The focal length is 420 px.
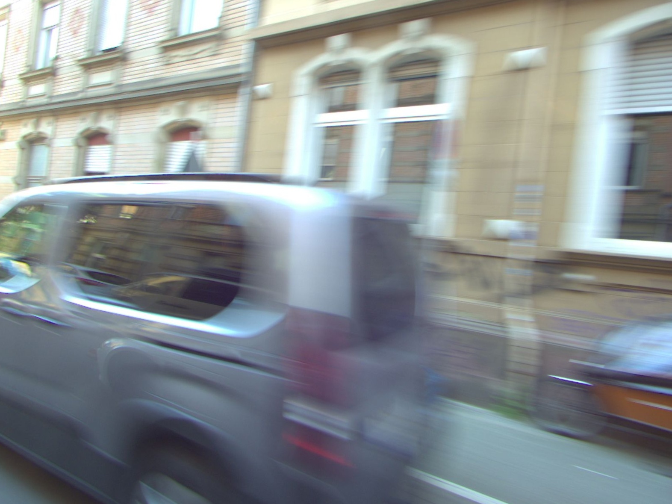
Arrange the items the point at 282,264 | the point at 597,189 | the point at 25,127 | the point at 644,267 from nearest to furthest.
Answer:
the point at 282,264 → the point at 644,267 → the point at 597,189 → the point at 25,127

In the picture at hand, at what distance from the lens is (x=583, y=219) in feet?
14.6

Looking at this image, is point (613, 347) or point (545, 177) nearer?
point (613, 347)

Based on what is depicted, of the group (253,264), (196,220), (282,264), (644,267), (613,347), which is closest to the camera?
(282,264)

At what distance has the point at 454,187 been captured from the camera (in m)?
4.98

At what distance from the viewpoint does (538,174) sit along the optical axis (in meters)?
4.69

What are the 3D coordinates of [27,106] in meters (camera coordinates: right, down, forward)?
(-7.81, -3.55, 10.75)

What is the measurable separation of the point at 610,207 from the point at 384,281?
3.79 metres

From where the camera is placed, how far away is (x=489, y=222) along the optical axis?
475 centimetres

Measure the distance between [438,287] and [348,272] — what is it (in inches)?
50.0

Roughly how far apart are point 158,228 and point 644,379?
12.6ft

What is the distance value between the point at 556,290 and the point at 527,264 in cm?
40

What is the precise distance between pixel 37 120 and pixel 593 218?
39.1 feet

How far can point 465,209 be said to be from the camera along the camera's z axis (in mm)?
4905

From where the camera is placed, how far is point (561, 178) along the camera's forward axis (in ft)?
15.0

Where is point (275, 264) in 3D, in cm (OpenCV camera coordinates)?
(-24, 5, 167)

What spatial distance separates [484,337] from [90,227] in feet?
12.5

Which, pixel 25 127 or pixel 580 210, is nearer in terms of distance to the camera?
pixel 580 210

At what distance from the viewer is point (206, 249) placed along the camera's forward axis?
1853mm

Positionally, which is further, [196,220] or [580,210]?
[580,210]

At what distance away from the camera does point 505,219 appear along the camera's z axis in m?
4.68

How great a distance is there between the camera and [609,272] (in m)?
4.25

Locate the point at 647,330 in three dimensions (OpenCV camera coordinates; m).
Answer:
(2.77, 0.68, 3.75)
